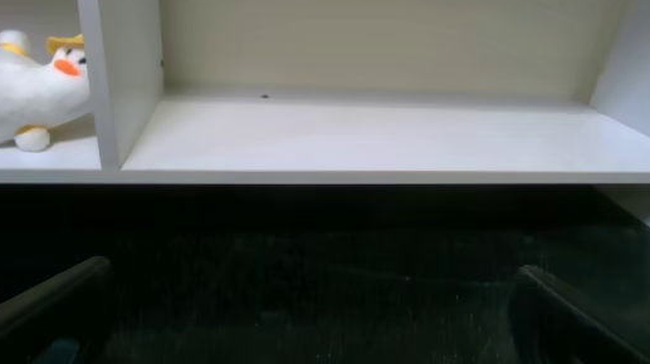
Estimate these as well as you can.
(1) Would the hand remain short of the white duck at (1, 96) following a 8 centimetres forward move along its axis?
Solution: Yes.
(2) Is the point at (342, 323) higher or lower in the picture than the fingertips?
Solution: Lower.
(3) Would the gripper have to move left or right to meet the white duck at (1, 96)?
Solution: Left.
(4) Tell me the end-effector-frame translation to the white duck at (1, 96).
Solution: Left 22.6 centimetres / down 3.5 centimetres / forward 19.4 centimetres.
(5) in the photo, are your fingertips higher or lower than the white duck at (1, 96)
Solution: Lower.
